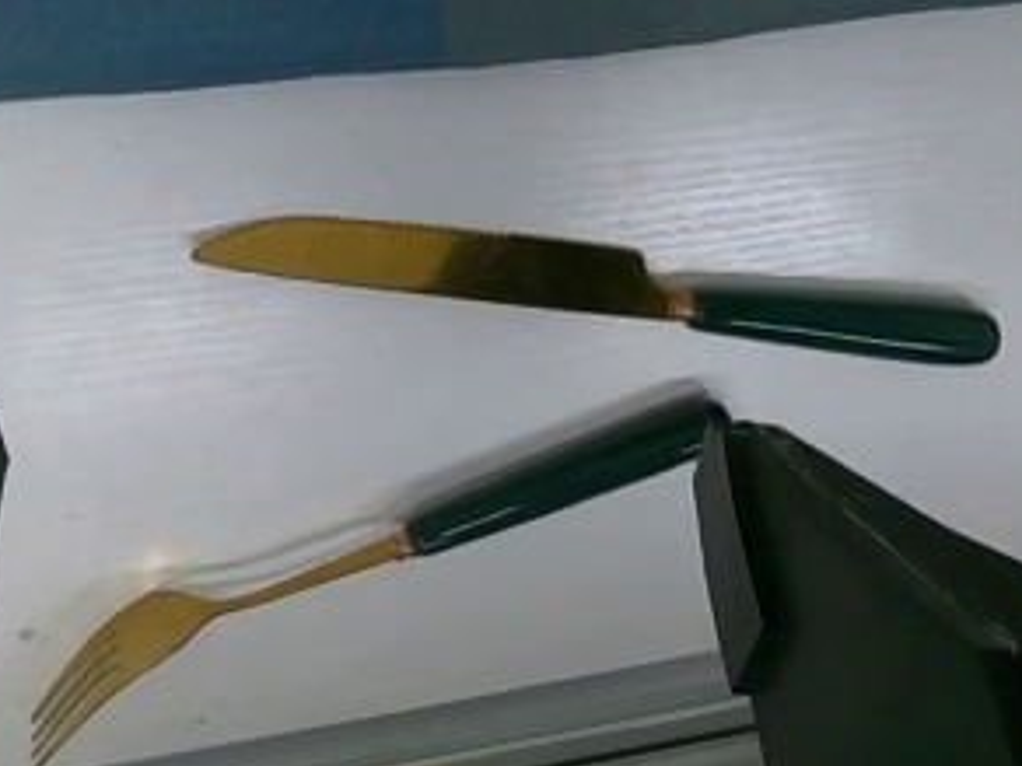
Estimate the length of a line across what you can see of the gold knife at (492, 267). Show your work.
Physical span ≈ 19.4 cm
Endpoints: (214, 231), (998, 334)
Apparent span = √((998 - 214)² + (334 - 231)²) = 791 px
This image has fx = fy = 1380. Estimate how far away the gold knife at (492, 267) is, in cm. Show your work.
Depth = focal length × physical span / apparent span = 1380 × 19.4 / 791 = 33.8 cm
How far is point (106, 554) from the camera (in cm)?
33.3
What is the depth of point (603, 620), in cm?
36.4
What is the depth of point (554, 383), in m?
0.333
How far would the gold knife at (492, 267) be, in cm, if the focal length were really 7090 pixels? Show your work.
Depth = focal length × physical span / apparent span = 7090 × 19.4 / 791 = 173.9 cm
